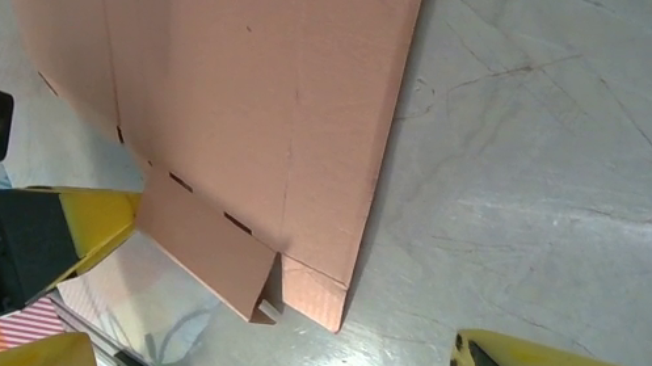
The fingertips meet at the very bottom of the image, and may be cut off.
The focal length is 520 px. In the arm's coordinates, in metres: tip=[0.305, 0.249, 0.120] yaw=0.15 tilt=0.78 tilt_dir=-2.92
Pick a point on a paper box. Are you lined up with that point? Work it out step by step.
Paper box: at (226, 28)
Going straight down, the gripper lands at: (515, 153)
Error right in the picture ≈ -0.119 m
Error up in the picture ≈ 0.021 m
Picture right, in the arm's axes = (cos(yaw), sin(yaw)) = (cos(0.15), sin(0.15)) = (0.989, 0.149)
Picture up, in the arm's axes = (-sin(yaw), cos(yaw)) = (-0.149, 0.989)
Move = error right * picture right + error up * picture up = -0.119 * (0.989, 0.149) + 0.021 * (-0.149, 0.989) = (-0.121, 0.003) m
Target = tip + move = (0.305, 0.249) + (-0.121, 0.003) = (0.184, 0.252) m
Distance to move = sqrt((-0.121)^2 + 0.003^2) = 0.121 m
Lined up (within 0.02 m)? 0.121 >= 0.02, so no
